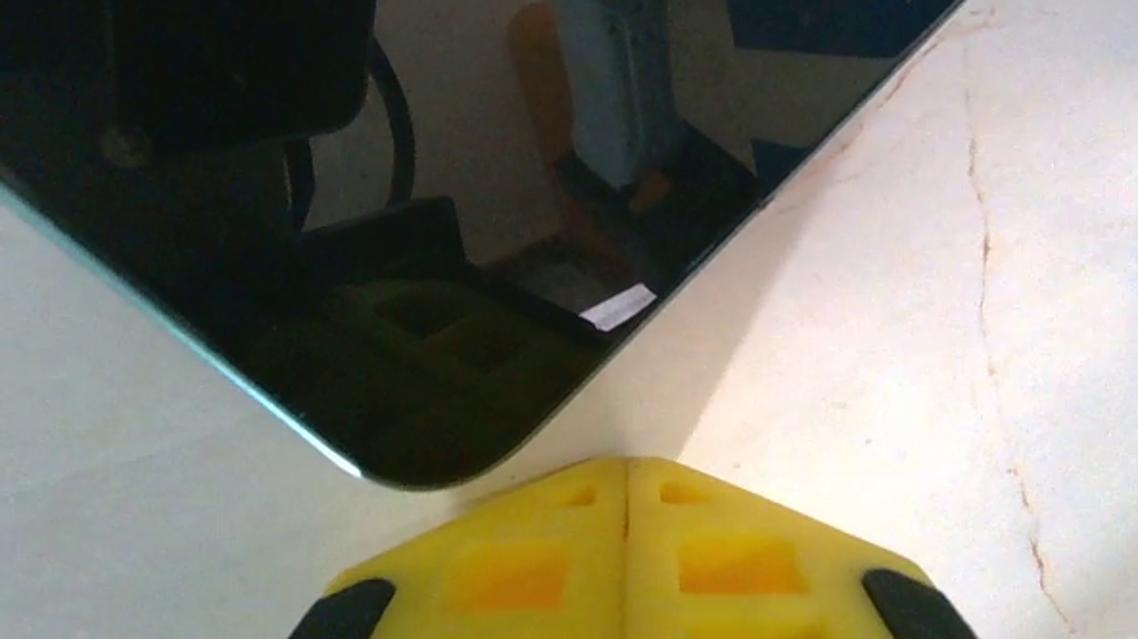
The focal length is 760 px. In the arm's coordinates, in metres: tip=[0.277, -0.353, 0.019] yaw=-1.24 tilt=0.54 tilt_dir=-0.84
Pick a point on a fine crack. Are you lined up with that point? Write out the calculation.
Fine crack: pixel (985, 254)
Spot straight below the gripper: (627, 494)
Gap right in the image: about 0.062 m
Gap up in the image: about 0.022 m
Image right, in the arm's axes = (cos(yaw), sin(yaw)) = (cos(-1.24), sin(-1.24)) = (0.325, -0.946)
Image up, in the arm's axes = (-sin(yaw), cos(yaw)) = (0.946, 0.325)
Move = gap right * image right + gap up * image up = 0.062 * (0.325, -0.946) + 0.022 * (0.946, 0.325) = (0.041, -0.052) m
Target = tip + move = (0.277, -0.353) + (0.041, -0.052) = (0.318, -0.405) m
Distance to move = sqrt(0.041^2 + (-0.052)^2) = 0.066 m
Lined up (within 0.02 m)? 0.066 >= 0.02, so no
